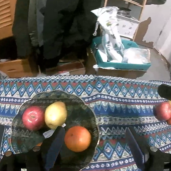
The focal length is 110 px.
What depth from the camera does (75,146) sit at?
204 mm

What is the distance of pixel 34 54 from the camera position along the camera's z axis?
0.72 meters

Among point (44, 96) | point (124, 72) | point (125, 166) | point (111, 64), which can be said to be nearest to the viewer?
point (125, 166)

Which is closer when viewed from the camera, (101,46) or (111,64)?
(111,64)

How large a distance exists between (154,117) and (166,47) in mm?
1715

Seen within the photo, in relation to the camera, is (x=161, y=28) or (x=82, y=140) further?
(x=161, y=28)

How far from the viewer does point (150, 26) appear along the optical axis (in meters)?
1.29

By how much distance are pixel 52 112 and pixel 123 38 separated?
74.5 cm

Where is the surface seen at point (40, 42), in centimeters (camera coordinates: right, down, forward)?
(-23.7, -23.1, 48.5)

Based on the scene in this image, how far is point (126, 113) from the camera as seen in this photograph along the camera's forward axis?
32.1 centimetres

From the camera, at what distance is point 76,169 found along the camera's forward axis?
0.18m

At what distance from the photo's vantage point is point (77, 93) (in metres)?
0.35

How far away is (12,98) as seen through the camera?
0.31m

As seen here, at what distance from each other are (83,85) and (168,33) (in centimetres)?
187.7

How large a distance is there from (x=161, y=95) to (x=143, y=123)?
0.831 ft

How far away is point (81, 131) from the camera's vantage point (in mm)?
228

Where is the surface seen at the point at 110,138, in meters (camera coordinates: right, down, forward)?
(0.066, 0.138, 0.246)
